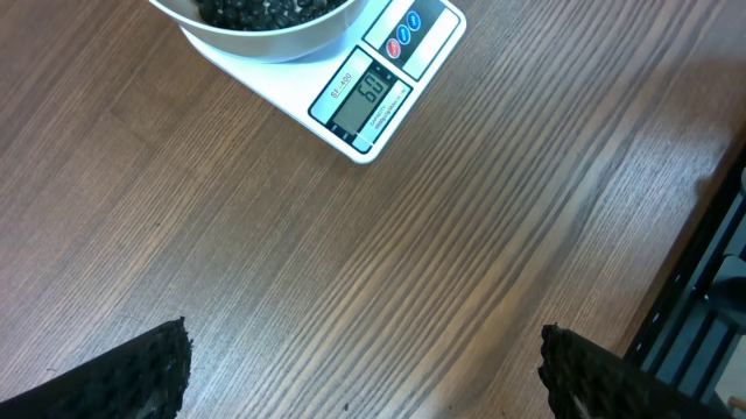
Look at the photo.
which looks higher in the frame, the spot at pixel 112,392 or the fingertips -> The fingertips
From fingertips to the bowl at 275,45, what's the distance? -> 7.4 inches
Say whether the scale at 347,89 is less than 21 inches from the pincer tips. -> Yep
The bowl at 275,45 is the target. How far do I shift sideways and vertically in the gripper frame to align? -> Left 2.2 inches / up 2.4 inches
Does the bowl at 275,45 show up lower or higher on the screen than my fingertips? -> Higher
